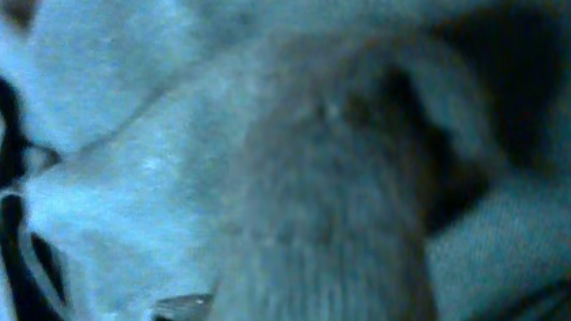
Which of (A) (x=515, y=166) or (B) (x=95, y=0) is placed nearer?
(A) (x=515, y=166)

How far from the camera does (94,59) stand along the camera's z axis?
4.20 inches

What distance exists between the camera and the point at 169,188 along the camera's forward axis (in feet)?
0.321

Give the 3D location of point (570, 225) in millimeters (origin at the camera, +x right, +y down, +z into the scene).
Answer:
(46, 10, 67)

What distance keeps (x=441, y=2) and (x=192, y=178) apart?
59 millimetres

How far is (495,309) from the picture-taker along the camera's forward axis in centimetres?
7.4

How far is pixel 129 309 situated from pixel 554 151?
0.380 ft

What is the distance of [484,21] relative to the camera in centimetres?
6.6

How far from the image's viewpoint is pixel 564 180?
0.067 meters

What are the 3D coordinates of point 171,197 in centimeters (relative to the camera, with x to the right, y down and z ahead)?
(-2.5, 0.8, 9.9)

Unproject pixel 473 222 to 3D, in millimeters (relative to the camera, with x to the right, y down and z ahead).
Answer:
(32, 10, 72)

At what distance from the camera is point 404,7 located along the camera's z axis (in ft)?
0.228

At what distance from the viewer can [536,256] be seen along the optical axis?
0.228ft

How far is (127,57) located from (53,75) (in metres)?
0.023

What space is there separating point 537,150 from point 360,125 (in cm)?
3.1

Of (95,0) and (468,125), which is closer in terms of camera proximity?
(468,125)

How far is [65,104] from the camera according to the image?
11.4 cm

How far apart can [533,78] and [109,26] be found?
0.285ft

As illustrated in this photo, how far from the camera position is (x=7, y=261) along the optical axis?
0.212 metres

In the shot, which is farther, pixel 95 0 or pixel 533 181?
pixel 95 0

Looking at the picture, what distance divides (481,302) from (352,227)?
3.5 centimetres
